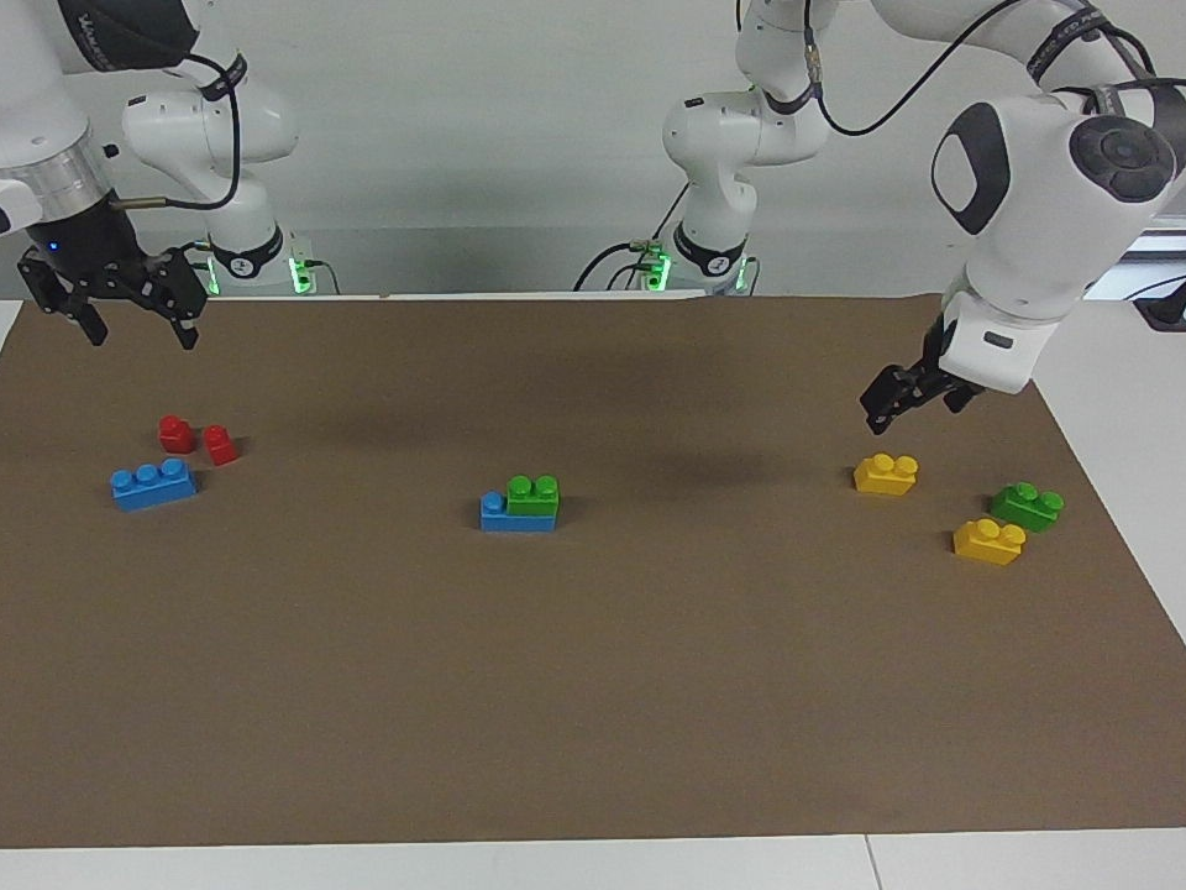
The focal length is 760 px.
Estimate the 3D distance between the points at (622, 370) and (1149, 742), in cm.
77.0
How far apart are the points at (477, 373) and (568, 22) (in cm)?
82.7
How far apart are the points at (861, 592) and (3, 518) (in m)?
1.11
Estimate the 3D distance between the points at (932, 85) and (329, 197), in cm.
137.0
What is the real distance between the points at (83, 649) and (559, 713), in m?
0.56
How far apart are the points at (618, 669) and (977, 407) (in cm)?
70.6
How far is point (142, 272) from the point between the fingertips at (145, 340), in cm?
10.3
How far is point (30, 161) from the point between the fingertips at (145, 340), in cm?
22.1
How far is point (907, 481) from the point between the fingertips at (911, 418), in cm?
23.5
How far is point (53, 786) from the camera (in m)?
0.81
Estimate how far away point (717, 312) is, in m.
1.23
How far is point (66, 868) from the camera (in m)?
0.76
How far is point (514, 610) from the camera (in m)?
0.93
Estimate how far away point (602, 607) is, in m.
0.94
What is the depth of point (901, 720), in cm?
85.9
